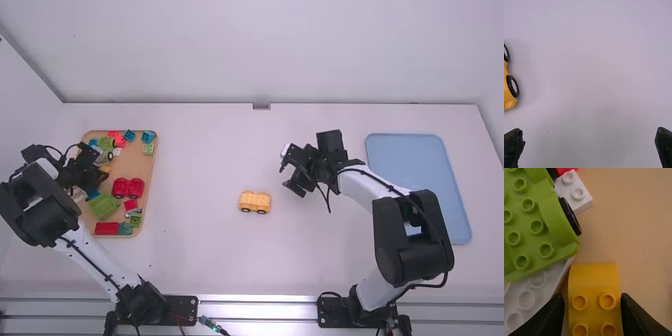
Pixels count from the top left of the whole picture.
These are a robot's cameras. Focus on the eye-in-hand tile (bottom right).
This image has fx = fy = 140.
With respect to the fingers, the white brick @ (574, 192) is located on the left.
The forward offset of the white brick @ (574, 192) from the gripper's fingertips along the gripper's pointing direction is 4.7cm.
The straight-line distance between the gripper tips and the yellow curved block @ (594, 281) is 1.7cm.
